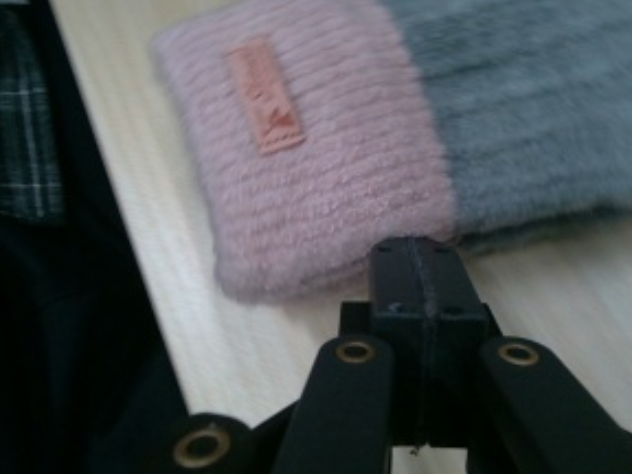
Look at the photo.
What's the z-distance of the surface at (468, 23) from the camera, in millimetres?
134 millimetres.
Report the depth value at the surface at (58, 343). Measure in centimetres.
22.2 centimetres.
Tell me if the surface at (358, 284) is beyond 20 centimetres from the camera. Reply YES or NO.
NO.
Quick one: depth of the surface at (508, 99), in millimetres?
122 millimetres.
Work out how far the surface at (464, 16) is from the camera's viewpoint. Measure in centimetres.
13.5 centimetres.
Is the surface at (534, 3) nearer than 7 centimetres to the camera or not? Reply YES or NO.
NO.
